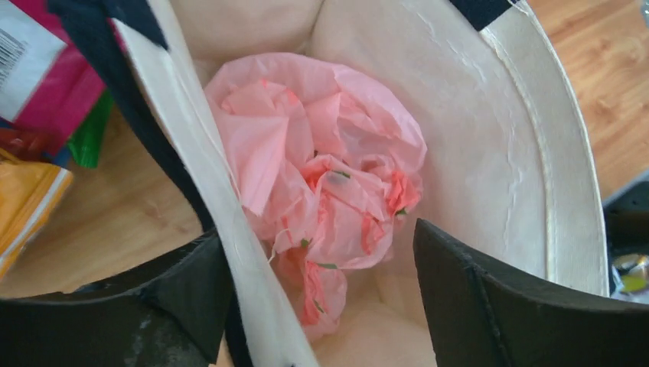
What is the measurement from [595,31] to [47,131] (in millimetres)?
691

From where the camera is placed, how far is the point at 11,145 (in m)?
0.180

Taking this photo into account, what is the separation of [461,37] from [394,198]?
136mm

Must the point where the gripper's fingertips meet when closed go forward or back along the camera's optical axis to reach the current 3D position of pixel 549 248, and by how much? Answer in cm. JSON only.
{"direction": "forward", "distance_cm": 4.2}

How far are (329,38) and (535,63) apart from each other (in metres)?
0.165

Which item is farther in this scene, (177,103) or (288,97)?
(288,97)

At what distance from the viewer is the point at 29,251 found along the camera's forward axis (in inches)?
12.47

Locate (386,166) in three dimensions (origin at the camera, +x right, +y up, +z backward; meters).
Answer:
(0.048, 0.017, -0.285)

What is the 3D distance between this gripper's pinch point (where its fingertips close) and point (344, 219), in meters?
0.135

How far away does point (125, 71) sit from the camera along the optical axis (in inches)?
4.85

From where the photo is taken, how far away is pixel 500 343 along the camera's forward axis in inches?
2.94

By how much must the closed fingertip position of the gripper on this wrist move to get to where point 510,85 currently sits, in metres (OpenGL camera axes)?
(0.107, 0.077, -0.043)

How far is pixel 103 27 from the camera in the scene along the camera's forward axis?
0.117 meters

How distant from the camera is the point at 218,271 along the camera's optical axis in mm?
116

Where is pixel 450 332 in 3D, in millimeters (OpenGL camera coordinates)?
(38, -47, -104)

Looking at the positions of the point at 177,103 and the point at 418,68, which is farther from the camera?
the point at 418,68

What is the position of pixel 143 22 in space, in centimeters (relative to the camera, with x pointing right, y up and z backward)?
(-6.7, 5.9, -11.7)

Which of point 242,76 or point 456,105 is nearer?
point 456,105

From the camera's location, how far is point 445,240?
0.115 m

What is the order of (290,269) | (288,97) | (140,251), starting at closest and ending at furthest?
(288,97) < (290,269) < (140,251)

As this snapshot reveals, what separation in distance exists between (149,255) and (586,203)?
373mm

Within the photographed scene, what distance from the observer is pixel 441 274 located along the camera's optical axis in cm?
11.3

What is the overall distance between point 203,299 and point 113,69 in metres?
0.092

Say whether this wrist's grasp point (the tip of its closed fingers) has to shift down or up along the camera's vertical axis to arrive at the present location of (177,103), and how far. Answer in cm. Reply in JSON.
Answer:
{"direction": "up", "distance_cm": 4.7}

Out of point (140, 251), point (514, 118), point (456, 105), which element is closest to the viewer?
point (514, 118)

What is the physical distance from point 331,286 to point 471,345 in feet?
0.697

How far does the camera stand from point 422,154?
0.271 metres
